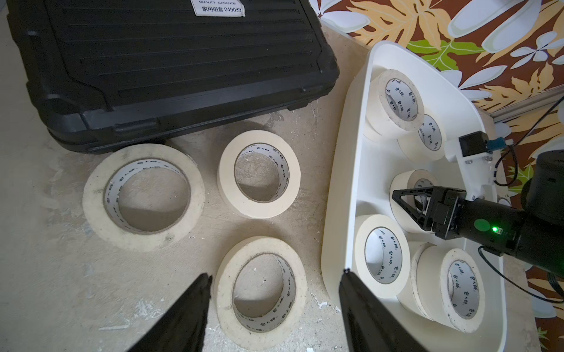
When point column 463, row 280 and point column 194, row 35 are compared by distance to the camera, the closer is point column 194, row 35.
The 3D distance between the black case @ column 171, row 69 and point column 218, row 338 comes to 302 mm.
In the depth comparison of the black case @ column 171, row 69 and the small green light @ column 494, row 228, the closer one is the black case.
Along the optical axis, point column 218, row 338 is offset behind point column 70, row 97 by 69 mm.
Between point column 286, row 61 and point column 119, row 148, the nearer to the camera turns out to be point column 119, row 148.
The actual distance between the small green light @ column 494, row 228 and point column 194, row 35 is close to 432 mm.
